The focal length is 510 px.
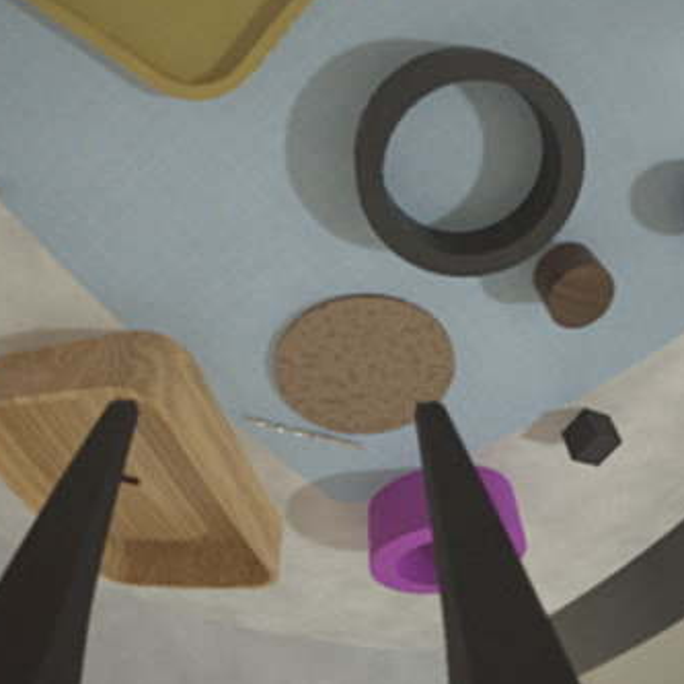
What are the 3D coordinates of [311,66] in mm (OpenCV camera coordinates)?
(-12, -112, 187)

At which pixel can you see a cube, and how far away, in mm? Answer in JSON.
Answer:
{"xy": [590, 438], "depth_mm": 295}

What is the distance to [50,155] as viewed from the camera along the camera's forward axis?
0.207 meters

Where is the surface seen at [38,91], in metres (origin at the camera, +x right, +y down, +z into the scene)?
(-0.142, -0.114, 0.187)

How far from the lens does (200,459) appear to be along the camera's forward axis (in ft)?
0.873

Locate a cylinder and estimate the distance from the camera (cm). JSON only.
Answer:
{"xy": [574, 286], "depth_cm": 22.5}

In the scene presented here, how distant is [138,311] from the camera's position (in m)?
0.263

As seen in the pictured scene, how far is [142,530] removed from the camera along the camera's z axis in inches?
15.85

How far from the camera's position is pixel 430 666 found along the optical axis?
1.945 feet

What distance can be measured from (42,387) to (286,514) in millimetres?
210

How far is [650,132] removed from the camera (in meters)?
0.200

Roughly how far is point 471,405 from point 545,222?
135 millimetres

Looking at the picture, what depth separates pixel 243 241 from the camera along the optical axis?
0.779 feet

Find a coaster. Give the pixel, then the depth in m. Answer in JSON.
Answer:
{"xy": [364, 362], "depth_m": 0.278}

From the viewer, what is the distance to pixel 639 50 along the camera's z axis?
0.577ft
